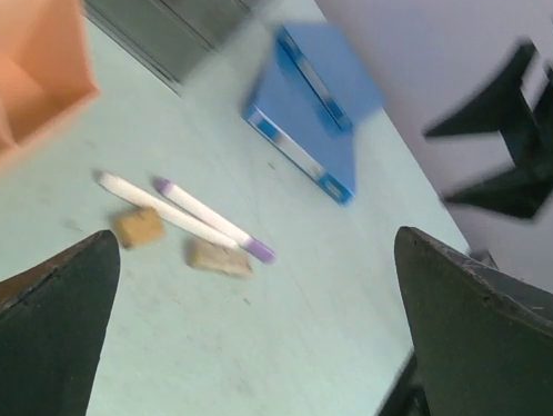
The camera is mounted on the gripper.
the small brown block at [217, 258] L-R distance from jaws: left by 3.2cm
depth reading for the small brown block at [217, 258]: 37.7cm
